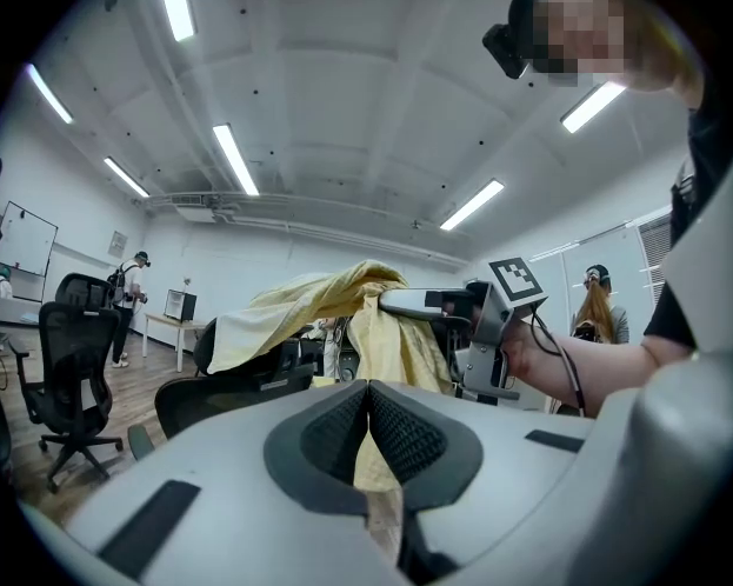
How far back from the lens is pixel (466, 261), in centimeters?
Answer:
It's roughly 373.4 centimeters from the lens.
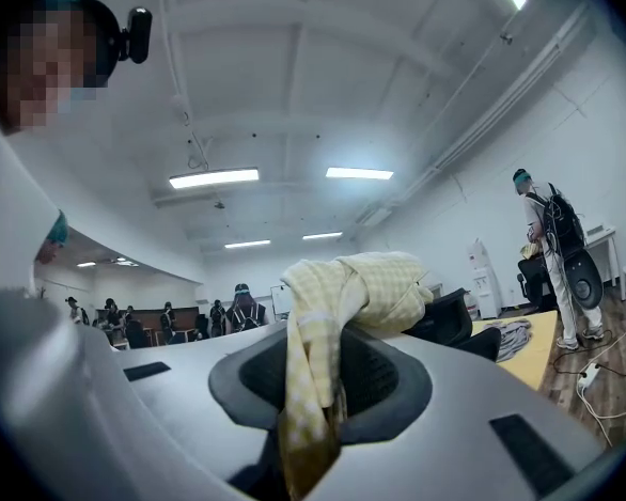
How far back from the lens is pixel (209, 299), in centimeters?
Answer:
It's roughly 504.5 centimeters from the lens.
